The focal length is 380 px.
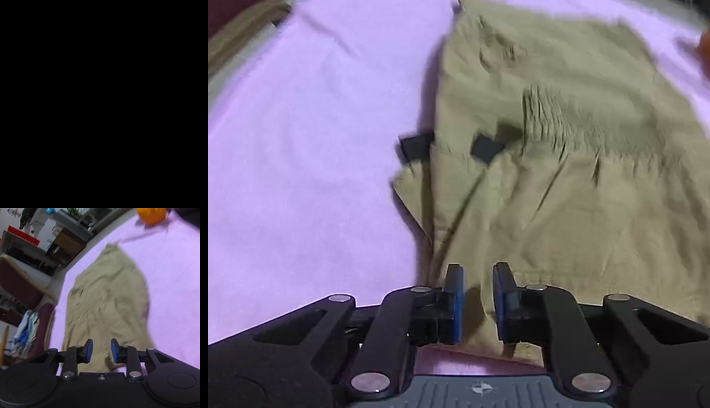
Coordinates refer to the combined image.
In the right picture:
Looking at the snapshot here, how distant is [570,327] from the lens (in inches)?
3.15

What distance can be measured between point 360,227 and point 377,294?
41mm

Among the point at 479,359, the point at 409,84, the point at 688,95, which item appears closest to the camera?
the point at 479,359

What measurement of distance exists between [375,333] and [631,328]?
5.7 centimetres

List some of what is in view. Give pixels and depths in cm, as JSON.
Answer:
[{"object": "purple cloth", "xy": [278, 129], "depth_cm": 23.8}]

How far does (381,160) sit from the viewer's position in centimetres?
24.0

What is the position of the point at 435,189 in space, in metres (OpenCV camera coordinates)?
(-0.014, -0.009, 0.217)

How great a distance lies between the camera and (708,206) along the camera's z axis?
25.0 cm

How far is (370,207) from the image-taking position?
0.219 meters

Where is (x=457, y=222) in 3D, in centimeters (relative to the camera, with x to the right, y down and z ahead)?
(-0.1, 1.0, 20.4)

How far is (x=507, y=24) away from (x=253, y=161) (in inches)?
10.89

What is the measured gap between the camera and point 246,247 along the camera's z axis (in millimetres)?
187

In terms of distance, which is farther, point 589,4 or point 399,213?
point 589,4

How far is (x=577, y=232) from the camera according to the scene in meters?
0.217

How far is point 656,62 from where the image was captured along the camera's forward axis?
1.298 feet

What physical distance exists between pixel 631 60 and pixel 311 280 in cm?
38.4

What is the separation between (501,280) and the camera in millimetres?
120

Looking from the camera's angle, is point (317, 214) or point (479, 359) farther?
point (317, 214)
